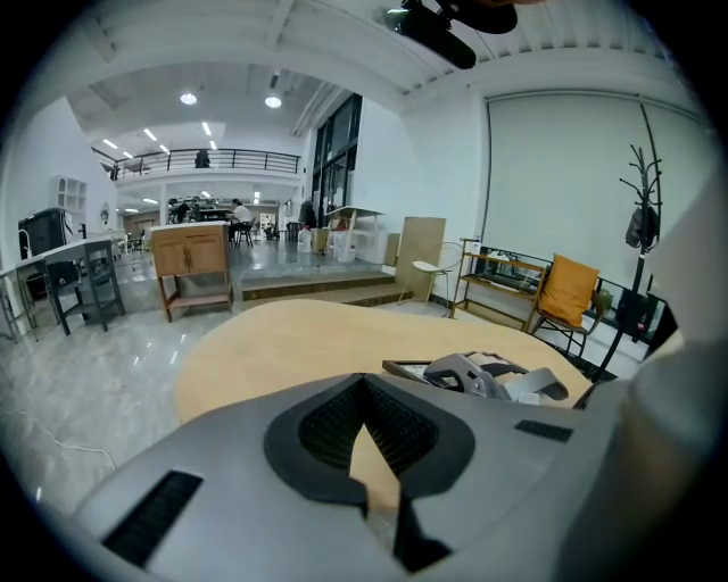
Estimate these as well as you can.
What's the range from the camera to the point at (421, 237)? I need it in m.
2.043 meters.
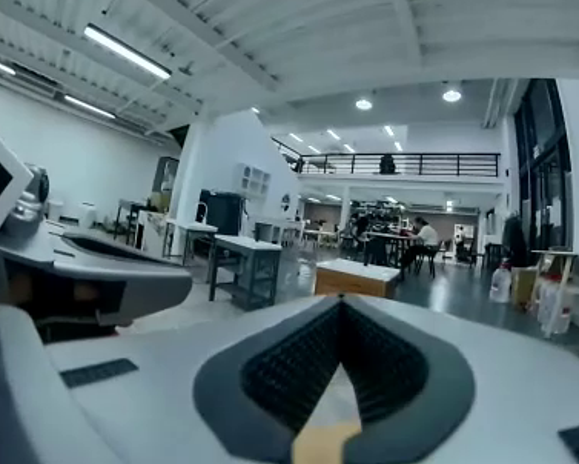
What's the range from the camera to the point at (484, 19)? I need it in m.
0.943 meters.
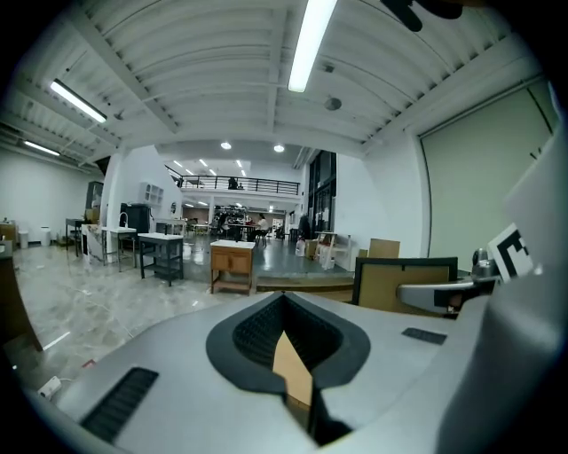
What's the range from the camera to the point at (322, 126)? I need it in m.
2.048 meters.
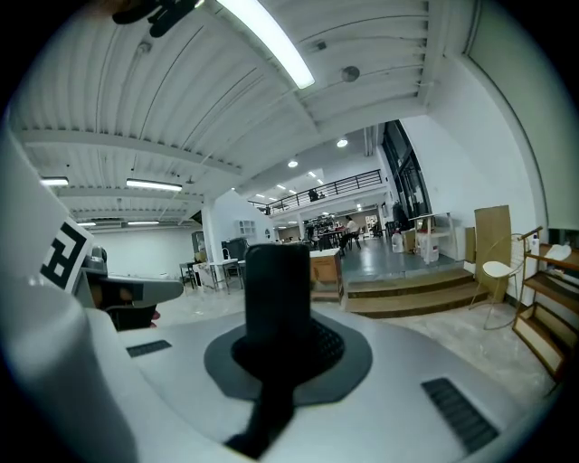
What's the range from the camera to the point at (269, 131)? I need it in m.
1.995 meters.
